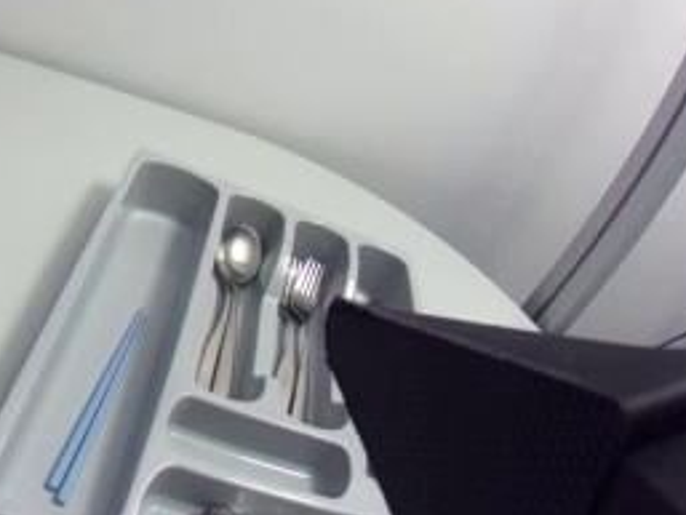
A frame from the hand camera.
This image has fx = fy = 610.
[request] Guess how far the spot at (551, 78) is from the lens. Measure in inches.
[reply] 32.6 in.
[request] From the spot at (246, 460), how far is the spot at (551, 78)? Measure in inches.
[reply] 27.1 in.
[request] how far away is the spot at (33, 500) from the camera in this shot
Measure in inches.
[reply] 11.7 in.
[request] Given the spot at (479, 244) and the spot at (246, 460), return the one closer to the camera.
[reply] The spot at (246, 460).
